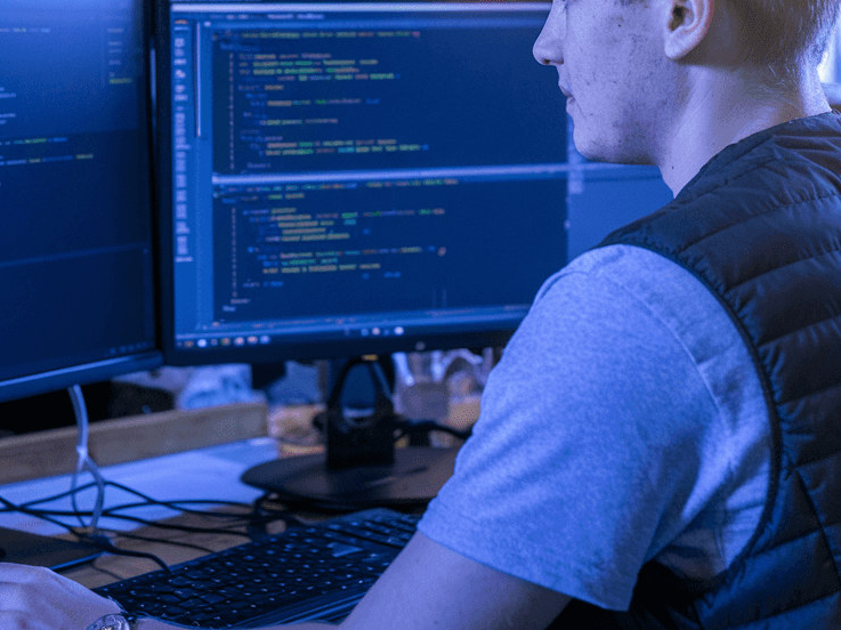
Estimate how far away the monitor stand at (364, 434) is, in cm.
142.3
